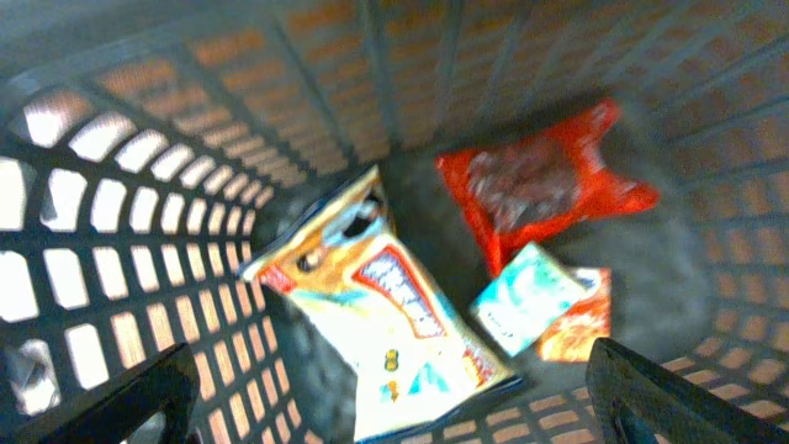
What is the fingertip distance to the red bag at (x=535, y=184)?
=> Roughly 23.7 centimetres.
